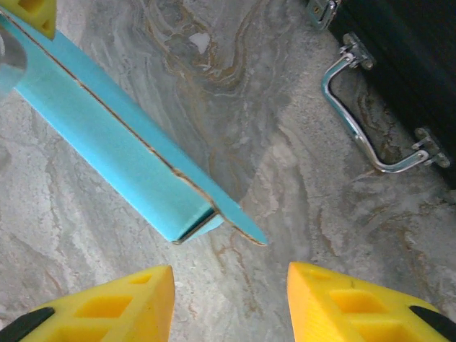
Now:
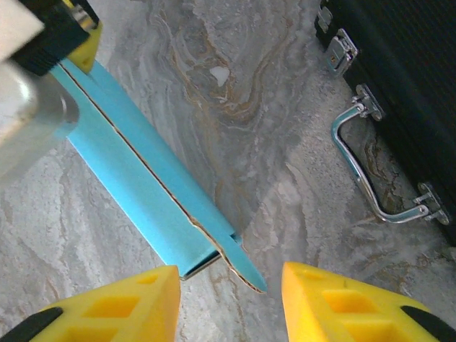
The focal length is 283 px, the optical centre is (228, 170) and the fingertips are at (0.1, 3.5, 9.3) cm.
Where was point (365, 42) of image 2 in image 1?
out of view
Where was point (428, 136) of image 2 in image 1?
[424, 77]
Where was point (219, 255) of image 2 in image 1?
[214, 213]
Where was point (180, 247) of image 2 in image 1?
[169, 210]
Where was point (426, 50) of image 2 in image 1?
out of view
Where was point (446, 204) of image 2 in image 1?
[445, 146]
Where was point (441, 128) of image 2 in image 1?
[436, 67]
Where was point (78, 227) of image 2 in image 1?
[71, 215]
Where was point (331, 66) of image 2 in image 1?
[315, 19]
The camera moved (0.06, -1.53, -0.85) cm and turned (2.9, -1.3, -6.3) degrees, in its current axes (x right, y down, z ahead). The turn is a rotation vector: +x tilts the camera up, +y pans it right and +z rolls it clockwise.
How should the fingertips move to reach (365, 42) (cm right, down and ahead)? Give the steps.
In image 1: out of view, so can't triangulate
Depth ≈ 21.5 cm
Right of the camera ≈ 10.6 cm
Down from the camera ≈ -9.9 cm
From the fingertips = (right, down, depth) − fingertips = (10.6, -9.9, 21.5) − (0.1, 3.5, 9.3) = (10.5, -13.4, 12.2) cm
Would closing now pinch that exact spot? no
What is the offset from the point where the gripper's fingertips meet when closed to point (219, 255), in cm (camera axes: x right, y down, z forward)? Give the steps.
In image 1: (214, 213)
Lens distortion: small
Corrected for the turn = (214, 213) rotated by (-2.9, 1.3, 6.3) degrees = (215, 226)
Parallax in y = 226 − 255 = -29 px
Pixels from centre = 226 − 170 = 56 px
Depth = (focal length × move down − pixels from centre × move ahead) / parallax = (283 × (-1.53) − 56 × (-0.85)) / (-29) = (-432.99 − (-47.6)) / (-29) = -385.39 / (-29) = 13.3 cm
Right of the camera = (x − centre x) × depth / focal length = (219 − 228) × 13.3 / 283 = -0.4 cm
Down from the camera = (y − centre y) × depth / focal length = (255 − 170) × 13.3 / 283 = 4.0 cm
From the fingertips = (right, down, depth) − fingertips = (-0.4, 4.0, 13.3) − (0.1, 3.5, 9.3) = (-0.5, 0.5, 4.0) cm
Would closing now pinch that exact spot? no
